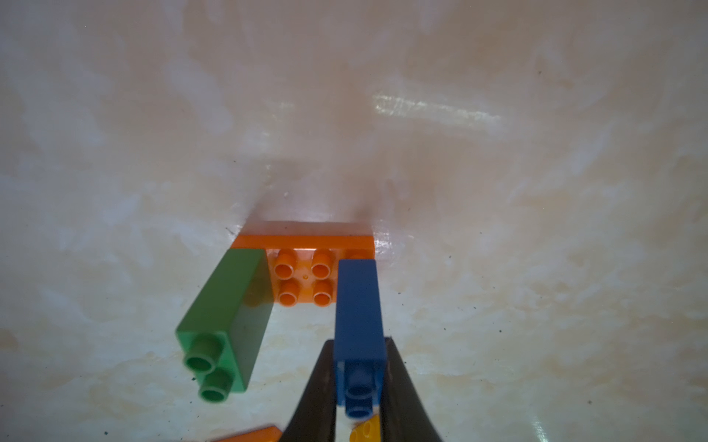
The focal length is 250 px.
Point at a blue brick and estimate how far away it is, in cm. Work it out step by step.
Pixel: (360, 346)
Endpoints: (335, 339), (384, 339)
Size in the image = 384 - 335 = 49 px
Physical size: about 1.5 cm
Depth = focal length * physical size / size in the image = 250 * 1.5 / 49 = 7.7 cm
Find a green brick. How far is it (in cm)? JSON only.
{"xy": [225, 321], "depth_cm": 7.7}
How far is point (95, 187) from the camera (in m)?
0.106
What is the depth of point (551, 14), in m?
0.085
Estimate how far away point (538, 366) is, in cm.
17.4
